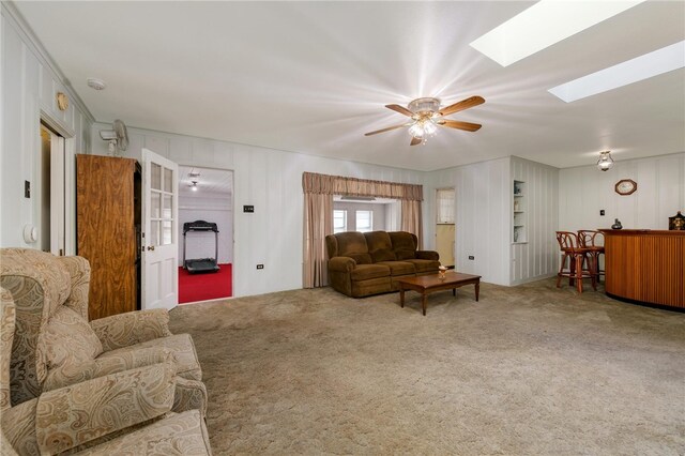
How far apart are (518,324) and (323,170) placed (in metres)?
3.98

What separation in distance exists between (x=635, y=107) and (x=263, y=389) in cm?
469

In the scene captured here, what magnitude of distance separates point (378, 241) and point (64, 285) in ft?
15.5

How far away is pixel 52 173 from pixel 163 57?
162 cm

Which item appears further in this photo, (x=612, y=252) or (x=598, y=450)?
(x=612, y=252)

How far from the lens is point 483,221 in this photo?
594 centimetres

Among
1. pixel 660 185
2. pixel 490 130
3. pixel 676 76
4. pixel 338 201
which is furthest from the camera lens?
pixel 338 201

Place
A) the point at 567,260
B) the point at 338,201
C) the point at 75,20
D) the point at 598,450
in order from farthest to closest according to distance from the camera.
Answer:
the point at 338,201 → the point at 567,260 → the point at 75,20 → the point at 598,450

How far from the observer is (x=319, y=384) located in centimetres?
214

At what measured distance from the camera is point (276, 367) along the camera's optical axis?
7.89 ft

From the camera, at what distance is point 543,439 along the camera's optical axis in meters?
1.59

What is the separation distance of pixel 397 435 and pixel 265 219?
13.0 ft

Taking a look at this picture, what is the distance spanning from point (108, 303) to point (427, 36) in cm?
379

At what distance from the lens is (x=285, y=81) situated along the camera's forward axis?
8.79ft

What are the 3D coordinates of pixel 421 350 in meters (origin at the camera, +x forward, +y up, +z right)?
(2.71, -1.15, 0.74)

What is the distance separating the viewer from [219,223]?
9.47 m

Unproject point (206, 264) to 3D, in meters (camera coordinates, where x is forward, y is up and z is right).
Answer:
(7.77, -0.99, -3.66)

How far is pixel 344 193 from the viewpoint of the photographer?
19.0ft

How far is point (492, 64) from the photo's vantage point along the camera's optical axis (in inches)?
91.4

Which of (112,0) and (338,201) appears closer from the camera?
(112,0)

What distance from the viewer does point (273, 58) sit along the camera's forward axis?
2.31 metres

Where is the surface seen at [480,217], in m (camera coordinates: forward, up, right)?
(6.00, 0.21, 2.84)

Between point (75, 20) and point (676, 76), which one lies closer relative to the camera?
point (75, 20)
